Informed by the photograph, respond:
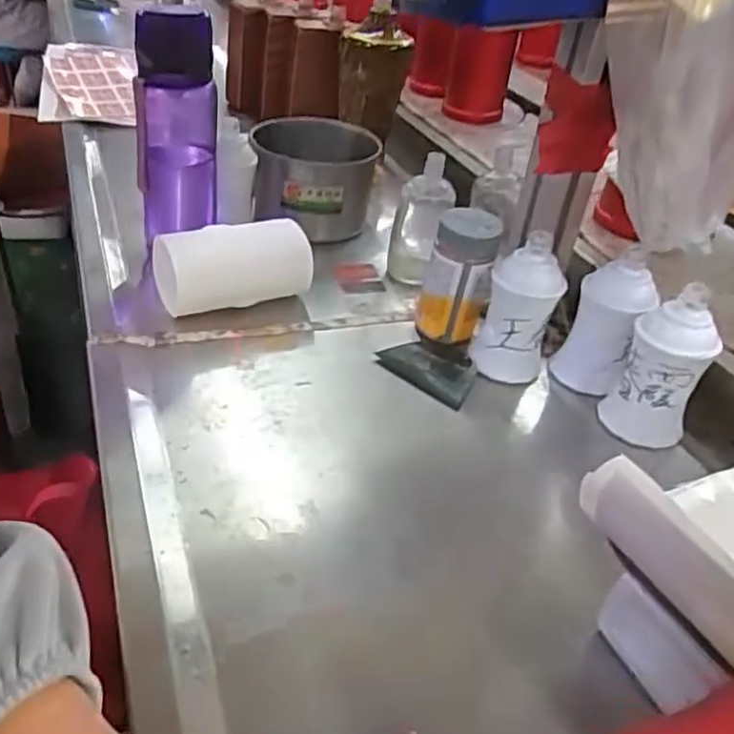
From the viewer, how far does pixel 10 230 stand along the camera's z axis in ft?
6.267

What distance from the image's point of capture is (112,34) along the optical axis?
1.652 m

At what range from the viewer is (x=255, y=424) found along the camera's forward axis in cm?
51.2

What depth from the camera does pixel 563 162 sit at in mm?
581

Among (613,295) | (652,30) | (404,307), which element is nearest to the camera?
(652,30)

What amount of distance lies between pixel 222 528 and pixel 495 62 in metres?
0.864

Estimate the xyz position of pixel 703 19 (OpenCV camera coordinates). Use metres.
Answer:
(0.196, -0.206, 0.444)

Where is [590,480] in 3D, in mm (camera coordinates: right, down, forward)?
(105, 54, 352)

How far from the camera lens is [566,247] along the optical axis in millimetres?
646

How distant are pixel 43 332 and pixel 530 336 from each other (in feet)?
5.003

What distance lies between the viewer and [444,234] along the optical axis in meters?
0.588

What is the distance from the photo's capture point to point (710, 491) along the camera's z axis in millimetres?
411

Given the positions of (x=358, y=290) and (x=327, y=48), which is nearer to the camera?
(x=358, y=290)

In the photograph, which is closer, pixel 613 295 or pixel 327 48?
pixel 613 295

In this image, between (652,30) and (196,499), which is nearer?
(196,499)

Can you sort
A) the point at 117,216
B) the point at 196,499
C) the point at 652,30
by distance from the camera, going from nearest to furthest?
the point at 196,499
the point at 652,30
the point at 117,216

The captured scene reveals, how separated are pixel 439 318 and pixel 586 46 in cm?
22.9

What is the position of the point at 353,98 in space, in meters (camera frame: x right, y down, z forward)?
(-0.020, -0.343, 0.903)

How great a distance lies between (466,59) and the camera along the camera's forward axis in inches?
41.54

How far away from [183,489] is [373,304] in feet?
0.955

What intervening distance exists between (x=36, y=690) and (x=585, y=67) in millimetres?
534

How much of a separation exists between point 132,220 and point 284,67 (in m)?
0.314

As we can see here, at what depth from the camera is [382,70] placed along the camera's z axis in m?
0.920
